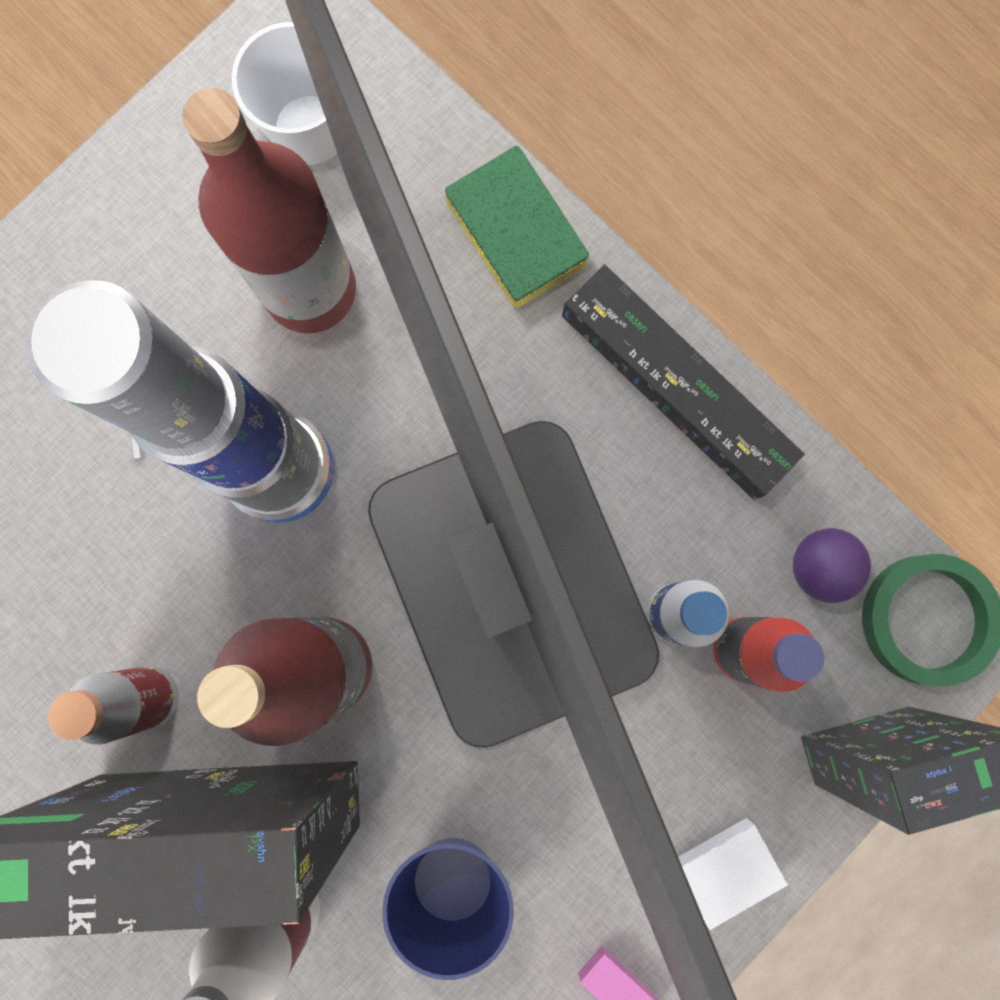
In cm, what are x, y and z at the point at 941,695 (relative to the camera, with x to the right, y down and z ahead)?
(34.2, 15.1, 83.3)

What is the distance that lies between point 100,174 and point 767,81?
133.7 cm

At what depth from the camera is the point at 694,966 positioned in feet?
1.230

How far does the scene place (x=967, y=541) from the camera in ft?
5.820

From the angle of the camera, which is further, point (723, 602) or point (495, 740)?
point (495, 740)

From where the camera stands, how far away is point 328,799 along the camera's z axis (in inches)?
26.67

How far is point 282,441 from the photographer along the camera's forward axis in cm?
69.3

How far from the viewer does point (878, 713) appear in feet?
2.728

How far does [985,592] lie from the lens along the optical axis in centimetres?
81.8

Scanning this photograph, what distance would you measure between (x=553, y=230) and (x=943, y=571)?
0.400m

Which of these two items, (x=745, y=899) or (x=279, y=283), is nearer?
(x=279, y=283)

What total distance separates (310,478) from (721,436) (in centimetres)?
30.9

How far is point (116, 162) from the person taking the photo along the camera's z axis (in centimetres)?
87.4

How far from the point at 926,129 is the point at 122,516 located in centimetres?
157.5

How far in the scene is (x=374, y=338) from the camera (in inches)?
33.85

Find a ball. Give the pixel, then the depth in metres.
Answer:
[831, 565], 0.788 metres

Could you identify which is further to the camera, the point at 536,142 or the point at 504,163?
the point at 536,142

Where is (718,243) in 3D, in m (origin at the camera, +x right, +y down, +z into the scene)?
(0.370, -0.434, 1.824)
